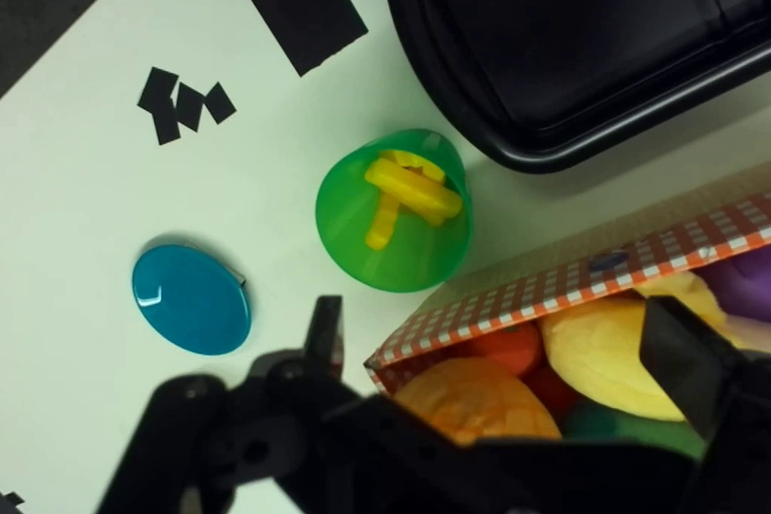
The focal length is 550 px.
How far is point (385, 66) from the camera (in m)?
0.312
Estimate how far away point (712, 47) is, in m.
0.264
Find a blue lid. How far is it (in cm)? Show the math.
Location: (190, 297)
Edges: (141, 255), (241, 343)
Span in the image = √((241 - 141)² + (343 - 255)²) = 133 px
Physical span ≈ 9.9 cm
Depth = focal length · physical span / span in the image = 550 · 9.9 / 133 = 40.9 cm
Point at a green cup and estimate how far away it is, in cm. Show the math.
Location: (419, 259)
Edges: (376, 140), (413, 290)
Span in the image = √((413 - 376)² + (290 - 140)²) = 154 px
Physical span ≈ 8.2 cm
Depth = focal length · physical span / span in the image = 550 · 8.2 / 154 = 29.3 cm
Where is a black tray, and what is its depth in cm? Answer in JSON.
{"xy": [563, 57], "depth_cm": 28.6}
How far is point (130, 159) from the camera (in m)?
0.382
